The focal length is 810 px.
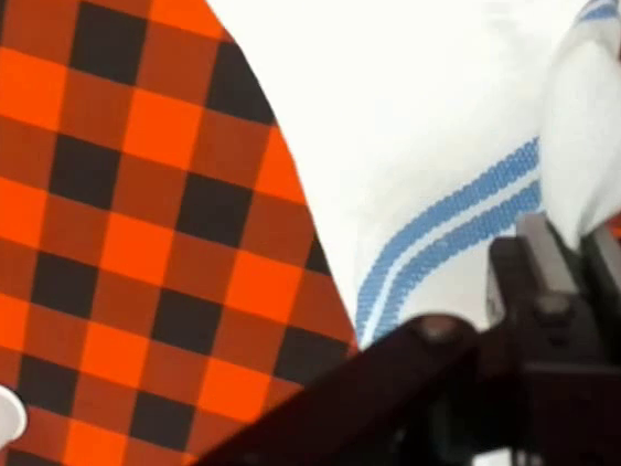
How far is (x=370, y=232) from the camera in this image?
7.70 inches

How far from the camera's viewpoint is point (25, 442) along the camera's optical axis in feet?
1.979

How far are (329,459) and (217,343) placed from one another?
0.434 meters

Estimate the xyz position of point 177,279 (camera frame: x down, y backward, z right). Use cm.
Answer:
(2.8, -51.5, -8.0)

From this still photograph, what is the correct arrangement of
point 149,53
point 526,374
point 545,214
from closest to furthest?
point 526,374, point 545,214, point 149,53

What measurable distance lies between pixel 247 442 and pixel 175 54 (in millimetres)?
381

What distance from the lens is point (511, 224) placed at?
0.588 feet

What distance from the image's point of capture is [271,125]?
456 mm

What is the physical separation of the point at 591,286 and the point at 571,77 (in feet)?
0.152

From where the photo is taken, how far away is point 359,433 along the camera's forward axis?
0.100 metres

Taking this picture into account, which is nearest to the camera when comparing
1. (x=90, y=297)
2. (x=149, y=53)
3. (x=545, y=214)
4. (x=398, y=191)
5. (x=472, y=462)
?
(x=472, y=462)

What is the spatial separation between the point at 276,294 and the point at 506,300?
36.1 cm

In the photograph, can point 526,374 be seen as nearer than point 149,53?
Yes

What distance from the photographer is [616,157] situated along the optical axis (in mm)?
160

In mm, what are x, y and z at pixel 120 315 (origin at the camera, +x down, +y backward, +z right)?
(51, -538, -118)

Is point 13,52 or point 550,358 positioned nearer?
point 550,358

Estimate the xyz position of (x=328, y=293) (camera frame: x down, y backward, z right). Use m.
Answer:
(0.036, -0.489, 0.011)

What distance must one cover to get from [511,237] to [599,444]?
79 millimetres

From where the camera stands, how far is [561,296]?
0.127 metres

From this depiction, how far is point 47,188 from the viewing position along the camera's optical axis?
1.688 feet

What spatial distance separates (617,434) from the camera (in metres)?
0.091

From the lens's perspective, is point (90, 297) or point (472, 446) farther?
point (90, 297)

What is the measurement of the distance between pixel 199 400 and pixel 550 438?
47.3 cm
